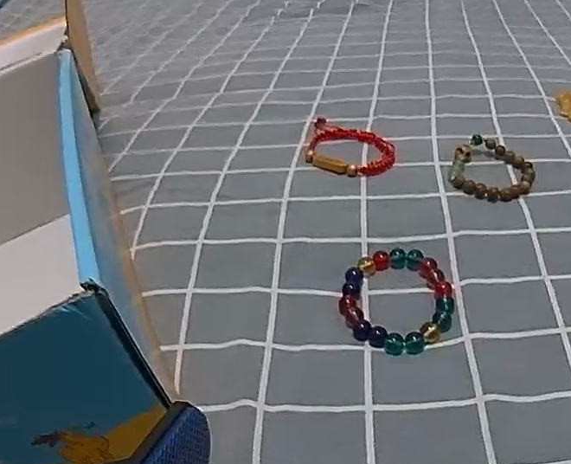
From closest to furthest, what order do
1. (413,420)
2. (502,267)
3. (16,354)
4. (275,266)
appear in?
1. (16,354)
2. (413,420)
3. (502,267)
4. (275,266)

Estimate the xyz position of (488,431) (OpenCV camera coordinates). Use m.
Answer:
(0.084, 0.086, 0.203)

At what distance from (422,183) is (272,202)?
0.324 feet

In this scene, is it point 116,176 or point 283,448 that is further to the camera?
point 116,176

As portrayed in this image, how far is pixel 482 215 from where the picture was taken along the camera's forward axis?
306mm

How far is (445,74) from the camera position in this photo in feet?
1.56

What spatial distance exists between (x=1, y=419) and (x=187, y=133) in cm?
31.8

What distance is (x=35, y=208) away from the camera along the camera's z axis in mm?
364

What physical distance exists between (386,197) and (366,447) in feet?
0.56

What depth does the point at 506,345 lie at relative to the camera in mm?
236

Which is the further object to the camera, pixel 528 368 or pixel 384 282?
pixel 384 282

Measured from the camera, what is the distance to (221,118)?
0.46m

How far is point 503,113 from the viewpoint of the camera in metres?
0.40

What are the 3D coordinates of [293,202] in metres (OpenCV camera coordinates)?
(0.005, -0.019, 0.344)

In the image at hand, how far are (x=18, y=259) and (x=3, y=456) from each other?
0.21 meters

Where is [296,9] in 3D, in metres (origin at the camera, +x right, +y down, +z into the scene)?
(0.002, -0.304, 0.693)

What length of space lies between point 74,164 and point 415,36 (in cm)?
47.1

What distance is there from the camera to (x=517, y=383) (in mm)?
218

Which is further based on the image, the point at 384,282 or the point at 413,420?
the point at 384,282

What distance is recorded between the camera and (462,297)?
26.4 cm

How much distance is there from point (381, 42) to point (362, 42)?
20 millimetres

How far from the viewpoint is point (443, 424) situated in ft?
0.69

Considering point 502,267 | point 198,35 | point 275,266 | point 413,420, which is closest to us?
point 413,420
